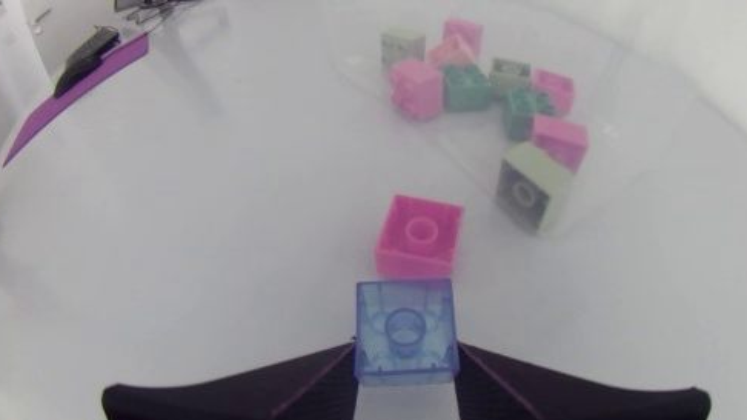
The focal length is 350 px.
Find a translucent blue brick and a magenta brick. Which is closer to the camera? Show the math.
Translucent blue brick: at (406, 323), depth ≈ 10.1 cm
Magenta brick: at (420, 230), depth ≈ 14.6 cm
Depths: 10.1 < 14.6
Closer: translucent blue brick
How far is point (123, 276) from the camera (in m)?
0.15
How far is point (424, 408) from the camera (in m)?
0.12
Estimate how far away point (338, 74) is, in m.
0.26
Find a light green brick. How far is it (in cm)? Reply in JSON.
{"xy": [537, 179], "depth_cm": 14.5}
